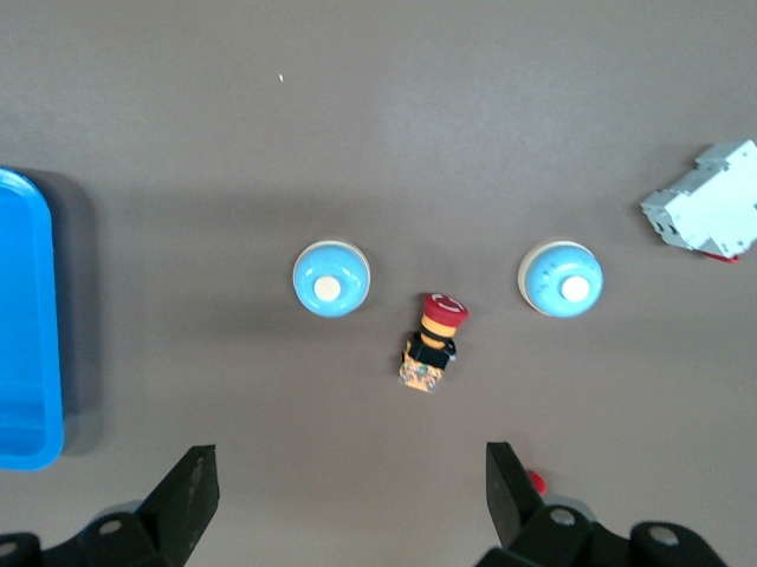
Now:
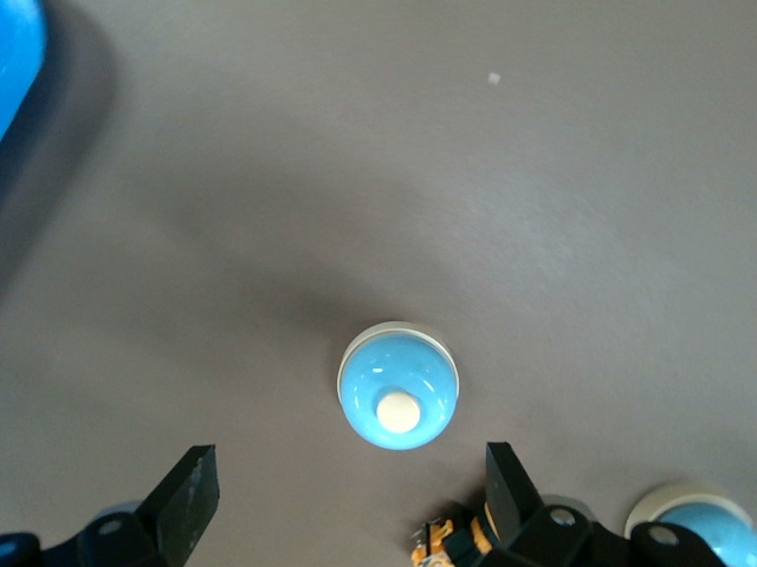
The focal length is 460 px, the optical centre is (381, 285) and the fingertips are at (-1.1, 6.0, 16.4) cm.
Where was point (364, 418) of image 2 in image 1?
[314, 301]
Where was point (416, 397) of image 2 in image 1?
[333, 275]
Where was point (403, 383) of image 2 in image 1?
[323, 271]
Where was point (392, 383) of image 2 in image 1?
[318, 274]
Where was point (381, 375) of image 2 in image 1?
[311, 273]
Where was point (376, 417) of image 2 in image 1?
[319, 297]
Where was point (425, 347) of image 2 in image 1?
[331, 247]
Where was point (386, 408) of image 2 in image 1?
[320, 289]
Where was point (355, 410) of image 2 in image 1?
[305, 299]
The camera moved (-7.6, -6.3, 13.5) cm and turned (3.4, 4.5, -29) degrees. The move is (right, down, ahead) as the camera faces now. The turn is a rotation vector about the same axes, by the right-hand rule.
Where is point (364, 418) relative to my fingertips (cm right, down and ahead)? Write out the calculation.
Match in image 1: (314, 301)
Lens distortion: small
Corrected for the turn = (314, 301) rotated by (-3.4, -4.5, 29) degrees = (272, 284)
Shift in y = 284 - 418 = -134 px
Pixels from centre = 284 - 285 = -1 px
Depth = (focal length * move down - pixels from centre * move ahead) / shift = (460 * (-6.3) - (-1) * 13.5) / (-134) = (-2898 - (-13.5)) / (-134) = -2884.5 / (-134) = 21.5 cm
Right of the camera = (x - centre x) * depth / focal length = (364 - 381) * 21.5 / 460 = -0.8 cm
Down from the camera = (y - centre y) * depth / focal length = (418 - 285) * 21.5 / 460 = 6.2 cm
Offset = (right, down, depth) - fingertips = (-0.8, 6.2, 21.5) - (-1.1, 6.0, 16.4) = (0.3, 0.2, 5.1) cm
Would the fingertips close on that exact spot? no
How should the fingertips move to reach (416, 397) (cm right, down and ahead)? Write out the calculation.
Match in image 1: (333, 275)
Lens distortion: small
Corrected for the turn = (333, 275) rotated by (-3.4, -4.5, 29) degrees = (302, 270)
Shift in y = 270 - 397 = -127 px
Pixels from centre = 270 - 285 = -15 px
Depth = (focal length * move down - pixels from centre * move ahead) / shift = (460 * (-6.3) - (-15) * 13.5) / (-127) = (-2898 - (-202.5)) / (-127) = -2695.5 / (-127) = 21.2 cm
Right of the camera = (x - centre x) * depth / focal length = (416 - 381) * 21.2 / 460 = 1.6 cm
Down from the camera = (y - centre y) * depth / focal length = (397 - 285) * 21.2 / 460 = 5.2 cm
Offset = (right, down, depth) - fingertips = (1.6, 5.2, 21.2) - (-1.1, 6.0, 16.4) = (2.7, -0.8, 4.8) cm
Would the fingertips close on that exact spot? no
